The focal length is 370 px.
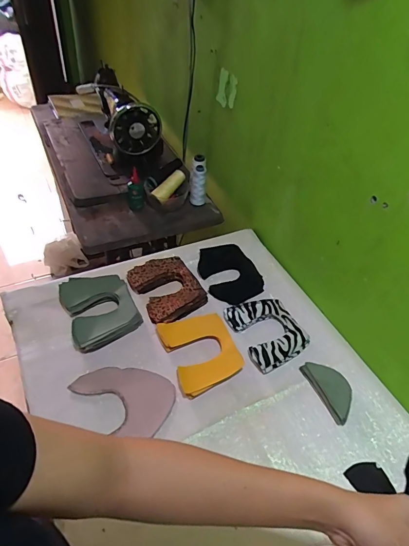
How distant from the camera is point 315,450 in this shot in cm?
60.8

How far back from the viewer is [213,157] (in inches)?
44.36

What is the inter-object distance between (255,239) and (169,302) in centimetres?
33.2

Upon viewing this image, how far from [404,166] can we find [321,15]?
317 mm

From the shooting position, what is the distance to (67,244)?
70.26 inches

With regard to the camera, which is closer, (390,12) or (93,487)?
(93,487)

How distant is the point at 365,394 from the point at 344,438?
4.34 inches

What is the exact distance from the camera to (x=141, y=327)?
755mm

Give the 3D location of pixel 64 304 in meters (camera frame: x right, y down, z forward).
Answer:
(-0.288, 0.065, 0.759)

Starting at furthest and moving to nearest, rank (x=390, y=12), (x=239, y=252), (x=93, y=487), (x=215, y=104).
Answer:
(x=215, y=104) → (x=239, y=252) → (x=390, y=12) → (x=93, y=487)

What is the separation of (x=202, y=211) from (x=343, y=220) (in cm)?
46.8

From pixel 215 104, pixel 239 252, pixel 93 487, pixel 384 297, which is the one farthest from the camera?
pixel 215 104

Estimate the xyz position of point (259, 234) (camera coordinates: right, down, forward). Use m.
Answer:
(0.146, -0.103, 0.986)

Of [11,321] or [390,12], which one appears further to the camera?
[11,321]

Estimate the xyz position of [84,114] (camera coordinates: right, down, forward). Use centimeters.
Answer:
(-47.3, -62.5, 146.6)

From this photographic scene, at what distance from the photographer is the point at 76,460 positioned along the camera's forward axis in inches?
11.26

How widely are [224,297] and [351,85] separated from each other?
47.2 cm

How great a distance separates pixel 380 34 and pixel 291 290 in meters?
0.528

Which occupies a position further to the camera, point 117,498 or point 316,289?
point 316,289

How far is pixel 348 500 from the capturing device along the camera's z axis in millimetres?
342

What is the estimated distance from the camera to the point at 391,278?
0.635 m

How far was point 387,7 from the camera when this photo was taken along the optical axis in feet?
1.704

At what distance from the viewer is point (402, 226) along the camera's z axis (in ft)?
1.929
